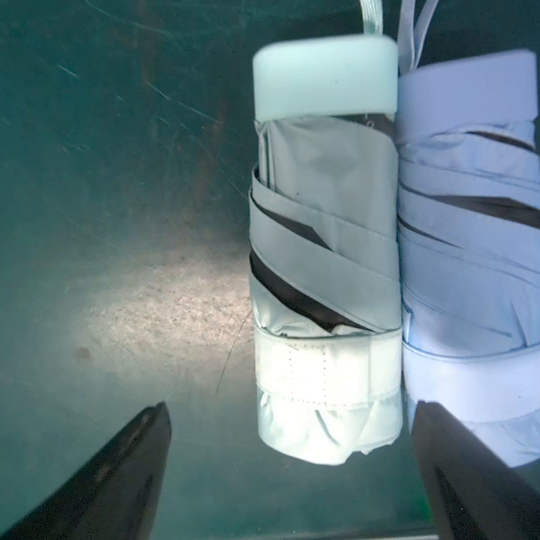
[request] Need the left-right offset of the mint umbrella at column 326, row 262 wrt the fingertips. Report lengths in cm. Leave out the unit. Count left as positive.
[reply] -1.4
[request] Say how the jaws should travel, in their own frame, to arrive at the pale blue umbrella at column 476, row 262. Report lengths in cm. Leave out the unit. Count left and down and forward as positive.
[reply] (-7.2, -3.5, 4.0)
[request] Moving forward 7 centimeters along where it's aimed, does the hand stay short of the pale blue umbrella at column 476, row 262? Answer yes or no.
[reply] No.
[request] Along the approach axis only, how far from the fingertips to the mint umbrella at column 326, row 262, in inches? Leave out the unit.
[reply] 1.5
